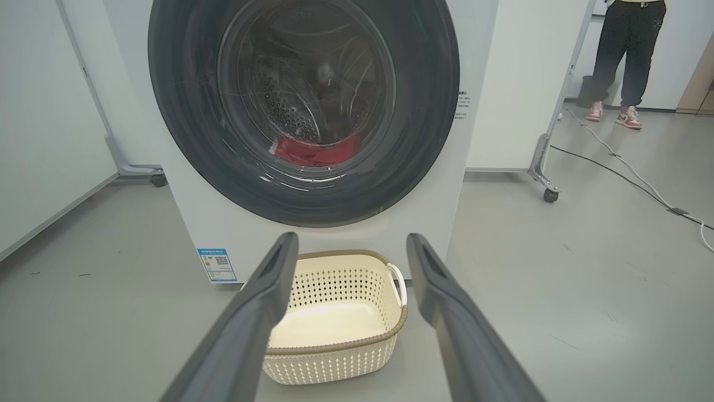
Please tell me the depth of point (372, 44) as seen from the camera. Give it in meters. 0.424 metres
camera to the basket at pixel (328, 362) distance pls
Give it in meters. 0.439 metres
Where along the depth axis is the closed washing machine door at pixel (423, 111), counting from the camera (meters)? 0.434 metres
Which of these two is further from the camera: point (68, 39), point (427, 67)? point (68, 39)
Estimate the camera's range to point (656, 208). Give it in meters. 1.059 metres
